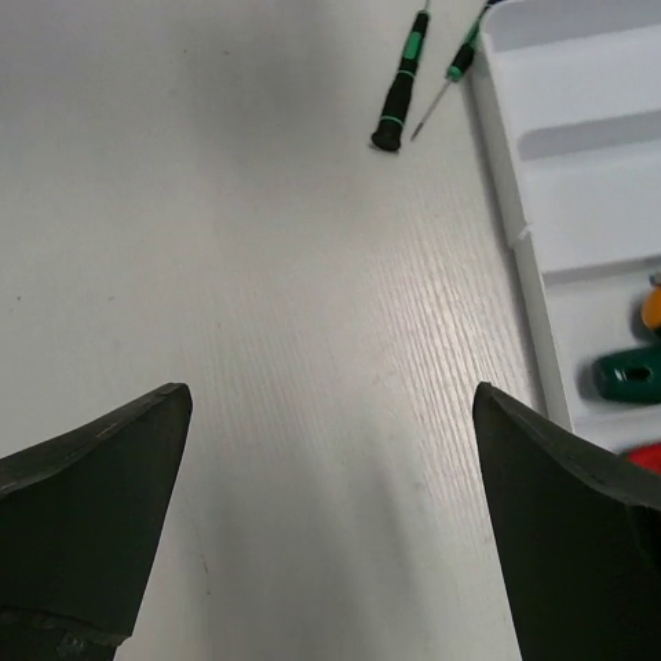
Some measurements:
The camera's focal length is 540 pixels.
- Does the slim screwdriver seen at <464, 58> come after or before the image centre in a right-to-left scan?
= before
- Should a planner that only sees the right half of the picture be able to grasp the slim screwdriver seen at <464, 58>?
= yes
